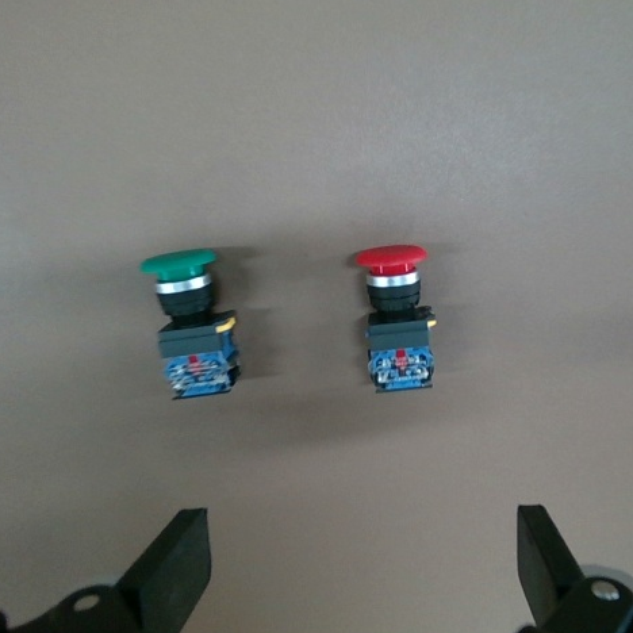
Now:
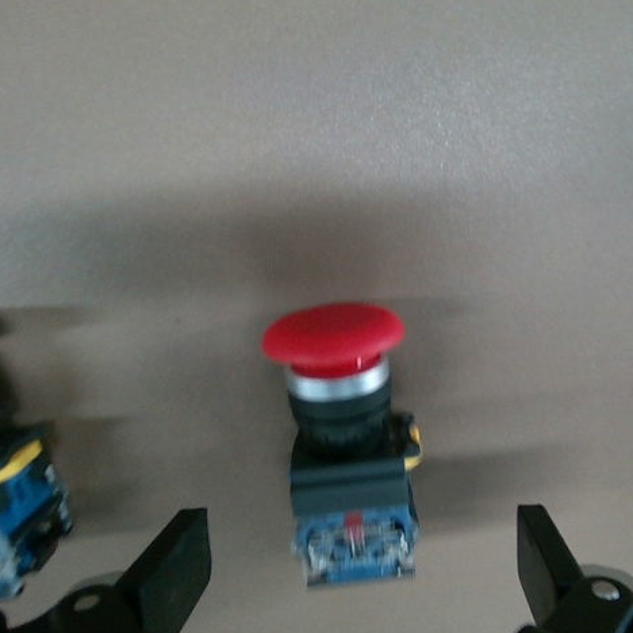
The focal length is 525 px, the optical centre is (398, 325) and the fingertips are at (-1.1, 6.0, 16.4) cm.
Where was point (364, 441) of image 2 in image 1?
[406, 311]
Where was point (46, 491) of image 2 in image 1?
[232, 347]
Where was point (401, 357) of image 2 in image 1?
[425, 275]
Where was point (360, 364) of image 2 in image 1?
[406, 267]
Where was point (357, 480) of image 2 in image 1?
[402, 331]
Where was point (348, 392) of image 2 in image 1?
[398, 283]
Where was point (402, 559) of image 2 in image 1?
[426, 377]
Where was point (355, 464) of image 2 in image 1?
[401, 323]
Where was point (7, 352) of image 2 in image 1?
[218, 270]
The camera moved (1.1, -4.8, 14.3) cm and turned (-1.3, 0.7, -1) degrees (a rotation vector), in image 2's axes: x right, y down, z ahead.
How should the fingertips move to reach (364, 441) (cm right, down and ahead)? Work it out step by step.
Same point in image 1: (406, 311)
Lens distortion: small
Corrected for the turn = (406, 311) rotated by (1.3, -0.7, 1) degrees = (400, 299)
Disparity in y = 299 - 441 = -142 px
Pixels from centre = 299 - 325 = -26 px
Depth = (focal length * move down - pixels from centre * move ahead) / disparity = (525 * (-4.8) - (-26) * 14.3) / (-142) = (-2520 - (-371.8)) / (-142) = -2148.2 / (-142) = 15.1 cm
Right of the camera = (x - centre x) * depth / focal length = (364 - 398) * 15.1 / 525 = -1.0 cm
Down from the camera = (y - centre y) * depth / focal length = (441 - 325) * 15.1 / 525 = 3.3 cm
From the fingertips = (right, down, depth) - fingertips = (-1.0, 3.3, 15.1) - (-1.1, 6.0, 16.4) = (0.1, -2.7, -1.3) cm
Between the fingers? no
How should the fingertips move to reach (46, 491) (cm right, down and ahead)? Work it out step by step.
Same point in image 1: (232, 347)
Lens distortion: small
Corrected for the turn = (232, 347) rotated by (1.3, -0.7, 1) degrees = (225, 332)
Disparity in x = 225 - 46 = 179 px
Pixels from centre = 225 - 398 = -173 px
Depth = (focal length * move right - pixels from centre * move ahead) / disparity = (525 * 1.1 - (-173) * 14.3) / 179 = (577.5 - (-2473.9)) / 179 = 3051.4 / 179 = 17.0 cm
Right of the camera ~ -11.5 cm
Down from the camera ~ 5.5 cm
From the fingertips = (right, down, depth) - fingertips = (-11.5, 5.5, 17.0) - (-1.1, 6.0, 16.4) = (-10.4, -0.5, 0.6) cm
Between the fingers? no
